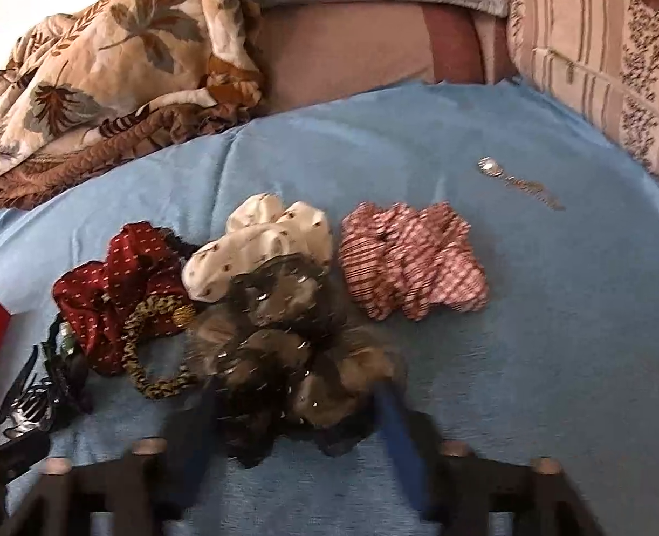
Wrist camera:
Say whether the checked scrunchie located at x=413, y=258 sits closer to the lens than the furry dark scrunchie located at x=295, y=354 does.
No.
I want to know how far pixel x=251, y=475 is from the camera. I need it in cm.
Around 12.6 cm.
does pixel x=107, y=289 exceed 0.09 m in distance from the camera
Yes.
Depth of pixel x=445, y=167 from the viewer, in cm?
Around 26.3 cm.
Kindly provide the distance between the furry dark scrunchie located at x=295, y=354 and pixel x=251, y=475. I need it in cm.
Around 6.6 cm.
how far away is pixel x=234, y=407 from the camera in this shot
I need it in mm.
Around 106 mm.
